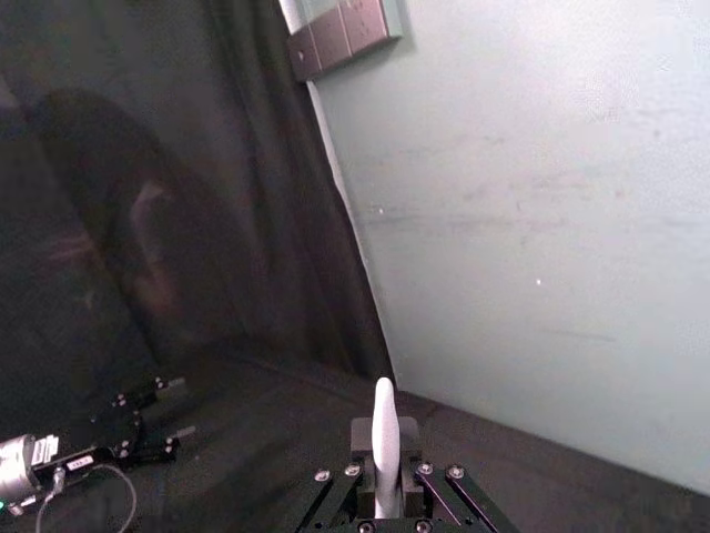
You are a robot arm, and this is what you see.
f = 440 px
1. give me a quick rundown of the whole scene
A gripper at the bottom of the frame holds a slim white object upright over a dark cloth-covered surface. Black curtain fills the left side and a pale, scuffed wall or panel is on the right. Another robot gripper with a silver body and a cable sits at the lower left.
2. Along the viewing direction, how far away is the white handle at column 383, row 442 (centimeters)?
From the viewpoint of this photo, the white handle at column 383, row 442 is 14 centimetres away.
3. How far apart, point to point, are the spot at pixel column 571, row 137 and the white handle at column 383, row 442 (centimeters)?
distance from the spot at pixel column 571, row 137 to the white handle at column 383, row 442 is roughly 60 centimetres
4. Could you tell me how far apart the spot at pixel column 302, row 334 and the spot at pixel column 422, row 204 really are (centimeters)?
The actual distance between the spot at pixel column 302, row 334 and the spot at pixel column 422, row 204 is close to 43 centimetres.
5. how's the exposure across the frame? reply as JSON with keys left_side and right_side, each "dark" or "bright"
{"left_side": "dark", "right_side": "bright"}
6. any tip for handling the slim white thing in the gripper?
Keep a steady, moderate grip on it and move slowly so it doesn't slip or twist out of the jaws.
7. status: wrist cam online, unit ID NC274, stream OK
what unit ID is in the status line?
The unit ID is NC274.
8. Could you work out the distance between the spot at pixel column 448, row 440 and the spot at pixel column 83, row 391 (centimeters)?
The actual distance between the spot at pixel column 448, row 440 and the spot at pixel column 83, row 391 is close to 74 centimetres.
